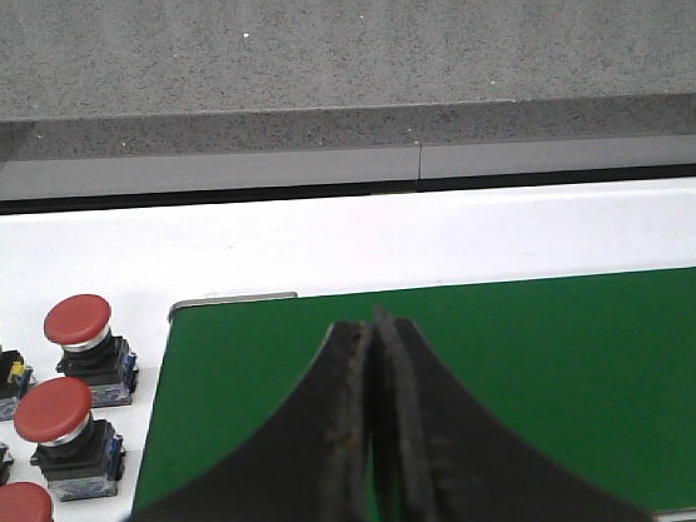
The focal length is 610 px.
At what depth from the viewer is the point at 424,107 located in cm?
50.2

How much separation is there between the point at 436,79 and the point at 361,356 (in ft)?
1.55

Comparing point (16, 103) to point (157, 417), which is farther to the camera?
point (16, 103)

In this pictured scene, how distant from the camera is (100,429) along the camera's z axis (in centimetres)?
36.2

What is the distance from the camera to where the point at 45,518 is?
0.957ft

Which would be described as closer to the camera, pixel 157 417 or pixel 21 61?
pixel 157 417

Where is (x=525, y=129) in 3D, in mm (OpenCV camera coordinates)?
(154, -114, 523)

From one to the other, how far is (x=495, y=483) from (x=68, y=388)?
32.4cm

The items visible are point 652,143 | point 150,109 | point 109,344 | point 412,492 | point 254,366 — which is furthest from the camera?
point 652,143

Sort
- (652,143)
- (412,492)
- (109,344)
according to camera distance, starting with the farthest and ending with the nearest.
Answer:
(652,143), (109,344), (412,492)

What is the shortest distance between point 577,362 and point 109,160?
41.3cm

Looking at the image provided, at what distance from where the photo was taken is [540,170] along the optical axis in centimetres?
56.8

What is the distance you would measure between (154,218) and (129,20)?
24.0cm

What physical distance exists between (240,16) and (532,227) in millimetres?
377

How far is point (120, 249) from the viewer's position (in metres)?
0.53

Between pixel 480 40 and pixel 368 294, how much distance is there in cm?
32.9

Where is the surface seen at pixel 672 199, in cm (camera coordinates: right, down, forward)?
(29.2, -5.5, 54.5)

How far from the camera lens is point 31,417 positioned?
0.33 metres

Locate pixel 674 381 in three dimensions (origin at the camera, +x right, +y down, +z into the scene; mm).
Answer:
(175, 64, 331)

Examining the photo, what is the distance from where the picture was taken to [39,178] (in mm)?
551

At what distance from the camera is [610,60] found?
1.780 feet

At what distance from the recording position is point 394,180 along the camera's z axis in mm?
571

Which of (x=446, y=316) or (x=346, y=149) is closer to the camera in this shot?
(x=446, y=316)
